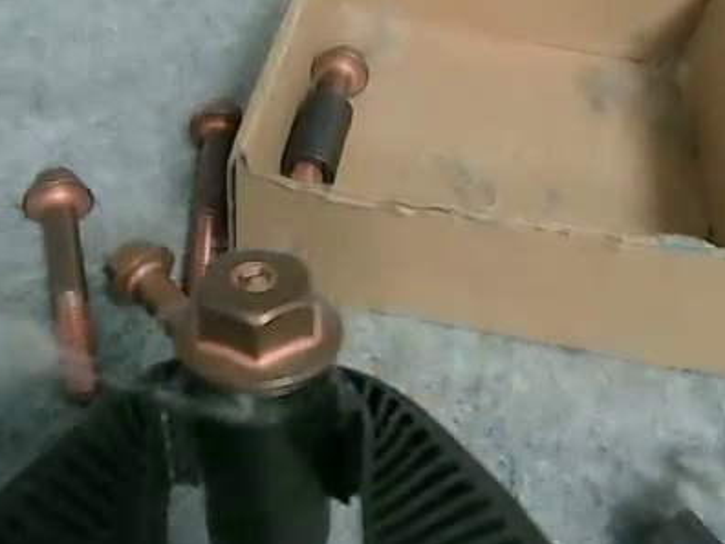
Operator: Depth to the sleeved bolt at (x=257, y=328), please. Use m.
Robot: 0.104 meters
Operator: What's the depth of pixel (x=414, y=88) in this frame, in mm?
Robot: 328 millimeters
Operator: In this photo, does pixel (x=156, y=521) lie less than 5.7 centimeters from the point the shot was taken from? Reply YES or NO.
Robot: NO
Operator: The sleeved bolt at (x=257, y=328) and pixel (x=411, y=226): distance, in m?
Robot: 0.119 meters
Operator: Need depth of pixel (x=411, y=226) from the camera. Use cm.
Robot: 21.9 centimeters
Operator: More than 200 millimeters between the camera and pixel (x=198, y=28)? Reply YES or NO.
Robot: YES
